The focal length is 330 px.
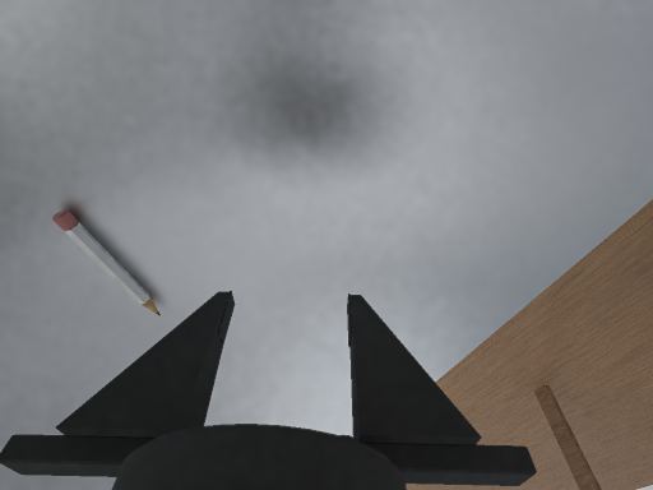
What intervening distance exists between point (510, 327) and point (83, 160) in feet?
6.424

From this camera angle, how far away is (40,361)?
0.287 metres

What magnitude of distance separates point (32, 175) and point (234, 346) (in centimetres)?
16.8

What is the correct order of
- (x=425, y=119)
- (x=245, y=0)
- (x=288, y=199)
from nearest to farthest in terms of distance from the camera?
(x=245, y=0) → (x=425, y=119) → (x=288, y=199)

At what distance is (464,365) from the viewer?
6.493 ft

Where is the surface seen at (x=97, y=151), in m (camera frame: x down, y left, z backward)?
(-0.045, 0.110, -0.160)

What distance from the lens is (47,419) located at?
0.364m

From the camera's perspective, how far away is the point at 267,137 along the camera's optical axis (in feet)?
0.506

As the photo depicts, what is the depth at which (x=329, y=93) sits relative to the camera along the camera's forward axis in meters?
0.141

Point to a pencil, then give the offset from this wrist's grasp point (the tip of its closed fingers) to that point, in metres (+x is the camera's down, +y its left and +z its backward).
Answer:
(103, 258), offset (-0.012, 0.118, -0.075)

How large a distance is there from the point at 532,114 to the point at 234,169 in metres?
0.138

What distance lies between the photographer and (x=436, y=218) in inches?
7.16

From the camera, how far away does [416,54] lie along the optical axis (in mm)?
131

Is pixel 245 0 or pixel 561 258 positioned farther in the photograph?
pixel 561 258

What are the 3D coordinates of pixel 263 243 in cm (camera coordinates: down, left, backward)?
(-0.1, 3.7, -19.6)

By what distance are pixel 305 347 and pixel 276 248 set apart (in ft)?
0.344

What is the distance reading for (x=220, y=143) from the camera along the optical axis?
0.514 feet

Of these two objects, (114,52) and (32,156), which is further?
(32,156)
